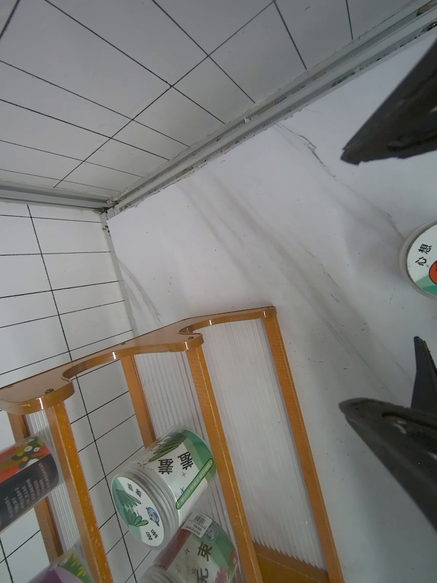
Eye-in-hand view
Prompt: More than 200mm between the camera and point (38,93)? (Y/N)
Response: Y

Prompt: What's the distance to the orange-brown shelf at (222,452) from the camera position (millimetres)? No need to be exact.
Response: 307mm

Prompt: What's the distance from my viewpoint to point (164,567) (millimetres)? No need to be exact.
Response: 292mm

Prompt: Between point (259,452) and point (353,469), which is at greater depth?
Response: point (259,452)

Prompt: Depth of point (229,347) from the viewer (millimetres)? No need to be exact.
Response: 463mm

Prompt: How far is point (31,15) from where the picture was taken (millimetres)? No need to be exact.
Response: 228mm

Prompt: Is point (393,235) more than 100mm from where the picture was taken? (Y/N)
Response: Y

